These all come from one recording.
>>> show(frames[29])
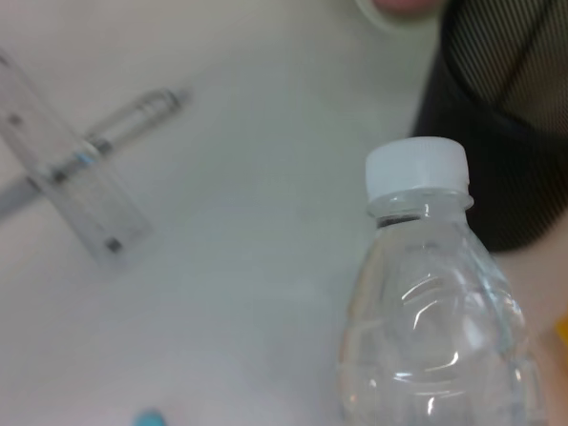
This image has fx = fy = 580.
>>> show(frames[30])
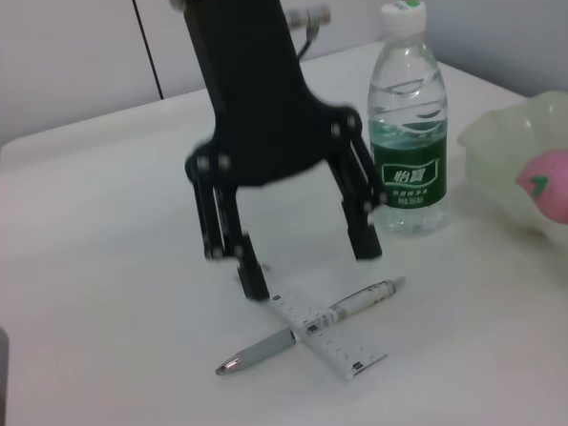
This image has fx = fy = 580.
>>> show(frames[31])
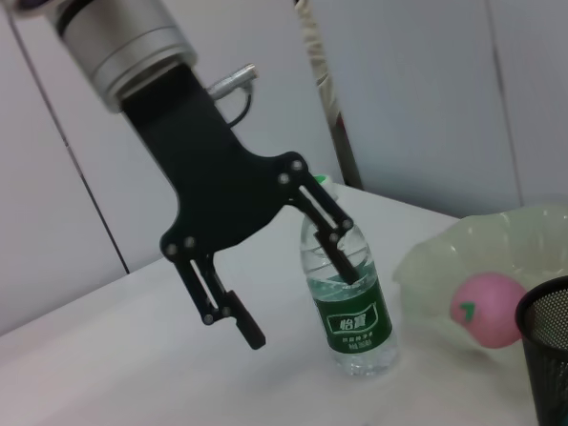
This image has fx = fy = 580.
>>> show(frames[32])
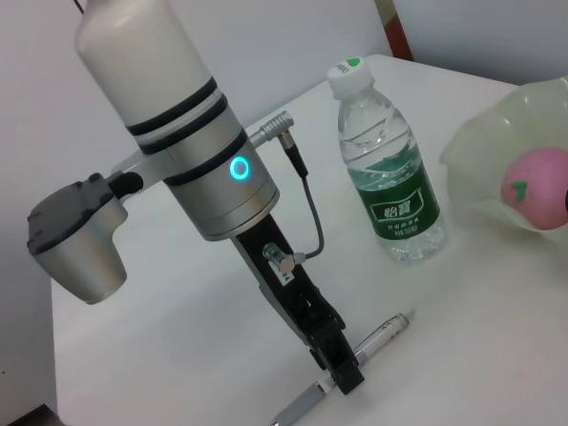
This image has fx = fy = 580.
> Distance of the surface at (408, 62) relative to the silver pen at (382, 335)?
roughly 54.7 cm
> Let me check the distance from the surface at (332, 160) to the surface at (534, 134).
That's roughly 24.9 cm.
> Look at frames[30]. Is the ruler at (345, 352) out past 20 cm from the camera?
yes
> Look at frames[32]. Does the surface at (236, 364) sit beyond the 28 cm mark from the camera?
yes
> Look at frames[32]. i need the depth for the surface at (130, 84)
Close to 28.9 cm.
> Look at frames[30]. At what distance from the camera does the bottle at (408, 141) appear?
I'd say 43.1 cm.
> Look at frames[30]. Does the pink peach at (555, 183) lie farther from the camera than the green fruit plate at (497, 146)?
no
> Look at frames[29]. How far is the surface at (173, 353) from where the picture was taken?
26.7 cm, roughly.
